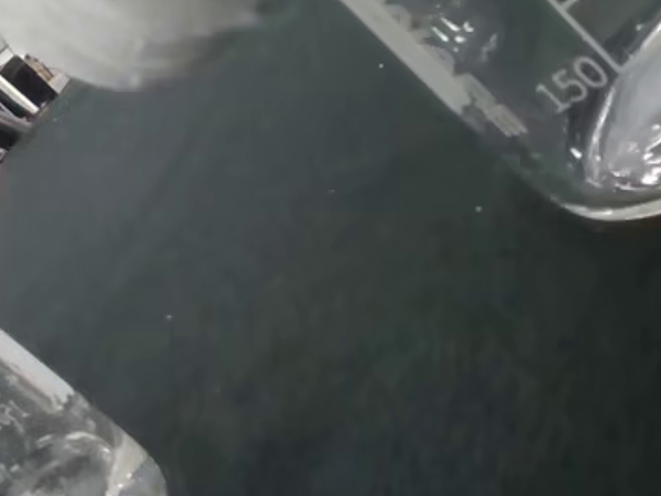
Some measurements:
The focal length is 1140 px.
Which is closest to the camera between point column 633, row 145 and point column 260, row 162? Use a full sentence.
Looking at point column 633, row 145 and point column 260, row 162, the camera sits closer to point column 633, row 145.
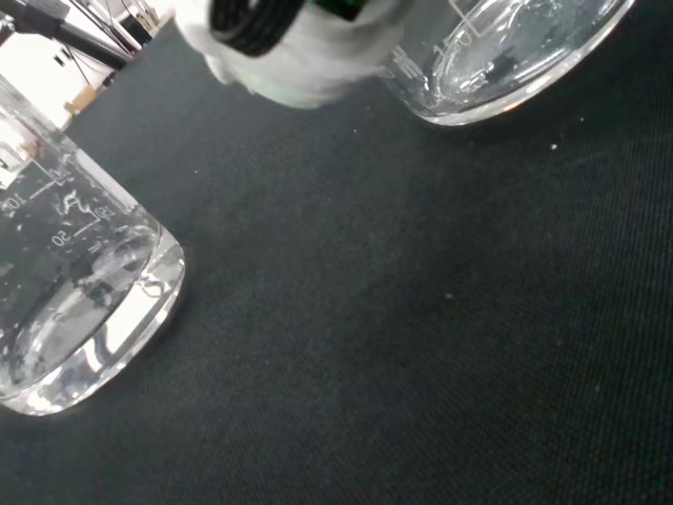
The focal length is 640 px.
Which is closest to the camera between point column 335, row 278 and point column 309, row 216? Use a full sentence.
Looking at point column 335, row 278 and point column 309, row 216, the camera sits closer to point column 335, row 278.
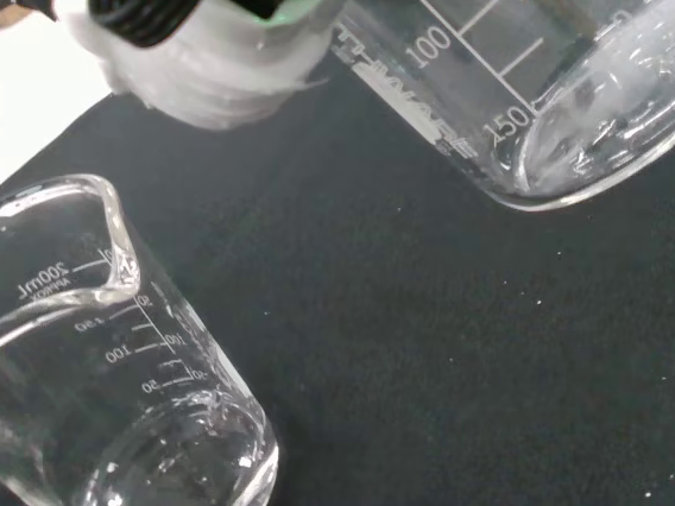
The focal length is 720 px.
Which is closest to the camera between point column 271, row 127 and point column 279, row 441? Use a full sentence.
Looking at point column 271, row 127 and point column 279, row 441, the camera sits closer to point column 279, row 441.
